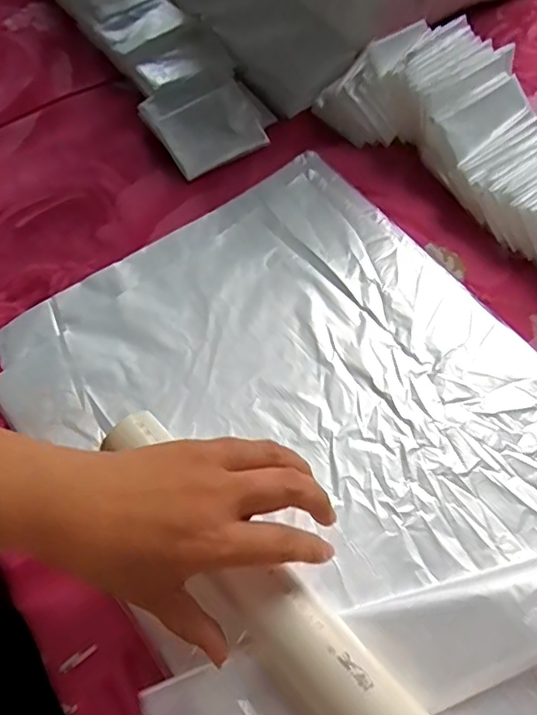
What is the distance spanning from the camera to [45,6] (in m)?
0.583

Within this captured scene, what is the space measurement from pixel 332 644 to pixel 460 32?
477mm

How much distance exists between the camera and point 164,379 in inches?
15.25

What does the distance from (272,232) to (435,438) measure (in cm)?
20.2

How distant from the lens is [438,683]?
0.291 meters

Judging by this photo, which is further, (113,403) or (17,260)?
(17,260)

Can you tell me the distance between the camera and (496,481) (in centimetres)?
34.7

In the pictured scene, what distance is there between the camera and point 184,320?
1.332 feet

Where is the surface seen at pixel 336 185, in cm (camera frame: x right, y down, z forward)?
(5.7, -14.4, 46.3)

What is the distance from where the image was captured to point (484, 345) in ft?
1.284

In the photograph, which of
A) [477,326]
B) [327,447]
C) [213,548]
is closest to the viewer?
[213,548]

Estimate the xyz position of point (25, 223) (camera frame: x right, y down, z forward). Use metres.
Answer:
(-0.202, -0.111, 0.459)

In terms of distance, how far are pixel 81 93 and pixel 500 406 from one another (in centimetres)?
46.2

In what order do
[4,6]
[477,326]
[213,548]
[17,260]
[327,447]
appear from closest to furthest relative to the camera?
[213,548] → [327,447] → [477,326] → [17,260] → [4,6]

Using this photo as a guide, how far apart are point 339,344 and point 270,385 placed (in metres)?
0.058

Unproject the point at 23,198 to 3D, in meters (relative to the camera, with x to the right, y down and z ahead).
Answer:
(-0.209, -0.136, 0.472)

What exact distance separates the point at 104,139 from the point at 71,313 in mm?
185

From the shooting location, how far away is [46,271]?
0.437 meters

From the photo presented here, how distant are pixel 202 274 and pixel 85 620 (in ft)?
0.805

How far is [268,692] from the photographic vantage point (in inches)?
11.61

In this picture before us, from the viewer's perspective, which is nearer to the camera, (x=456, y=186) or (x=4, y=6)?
(x=456, y=186)

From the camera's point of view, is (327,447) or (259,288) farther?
(259,288)

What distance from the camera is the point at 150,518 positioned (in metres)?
0.247
